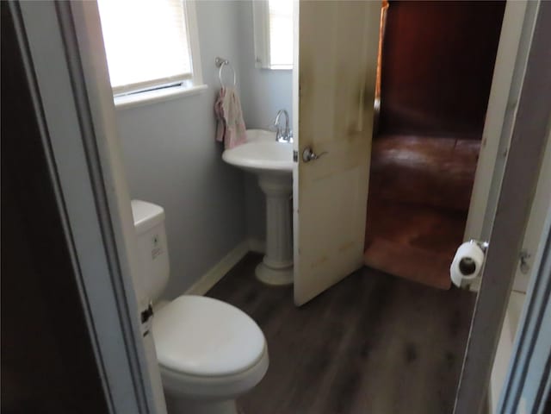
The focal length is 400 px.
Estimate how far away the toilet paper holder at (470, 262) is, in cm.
79.0
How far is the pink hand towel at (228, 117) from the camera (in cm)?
220.3
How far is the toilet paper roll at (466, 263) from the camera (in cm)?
79.3
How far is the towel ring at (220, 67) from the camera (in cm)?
216.9
